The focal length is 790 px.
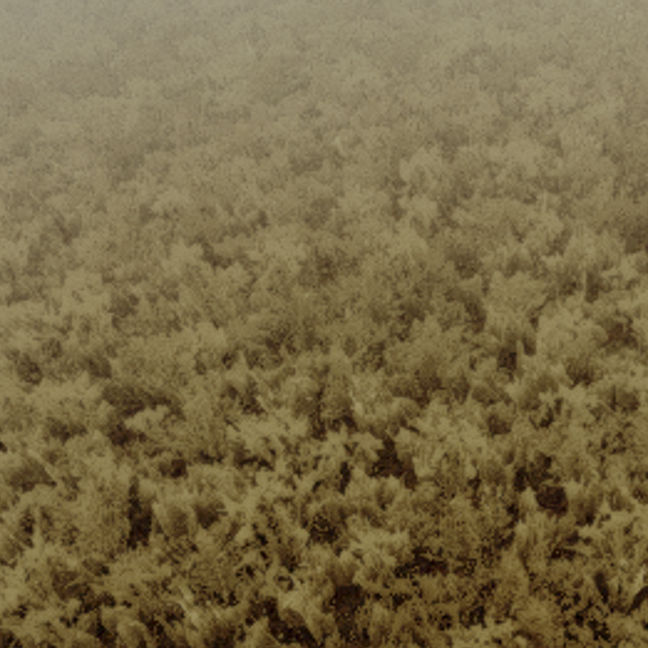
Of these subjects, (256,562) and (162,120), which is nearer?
(256,562)

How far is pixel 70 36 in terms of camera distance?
16.4 metres

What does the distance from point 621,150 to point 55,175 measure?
23.8 feet

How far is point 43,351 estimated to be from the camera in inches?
322

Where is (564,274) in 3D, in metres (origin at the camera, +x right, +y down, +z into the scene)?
(2.28, -0.46, 7.24)

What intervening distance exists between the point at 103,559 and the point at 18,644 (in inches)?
30.6

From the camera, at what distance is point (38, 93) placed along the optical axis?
44.8 feet

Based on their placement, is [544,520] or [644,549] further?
[544,520]

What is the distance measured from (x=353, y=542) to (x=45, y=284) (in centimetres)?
534

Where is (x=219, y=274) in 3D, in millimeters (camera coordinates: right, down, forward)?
(-918, -453, 7474)

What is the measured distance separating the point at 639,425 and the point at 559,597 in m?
1.36

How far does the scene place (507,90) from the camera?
1067cm

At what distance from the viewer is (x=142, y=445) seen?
21.1 feet

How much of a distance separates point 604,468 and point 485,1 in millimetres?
10408

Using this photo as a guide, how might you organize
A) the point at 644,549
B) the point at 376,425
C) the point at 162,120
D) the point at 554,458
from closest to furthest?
the point at 644,549, the point at 554,458, the point at 376,425, the point at 162,120

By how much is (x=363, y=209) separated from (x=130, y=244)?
8.20 feet

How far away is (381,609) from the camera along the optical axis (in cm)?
458

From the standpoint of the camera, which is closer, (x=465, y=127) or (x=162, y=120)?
(x=465, y=127)

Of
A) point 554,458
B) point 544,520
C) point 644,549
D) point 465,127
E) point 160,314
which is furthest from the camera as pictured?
point 465,127

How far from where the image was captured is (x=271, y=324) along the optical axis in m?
7.15

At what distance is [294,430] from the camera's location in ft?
19.0

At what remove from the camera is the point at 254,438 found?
5.83m

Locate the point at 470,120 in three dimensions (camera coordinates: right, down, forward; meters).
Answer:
(1.88, -2.55, 9.87)
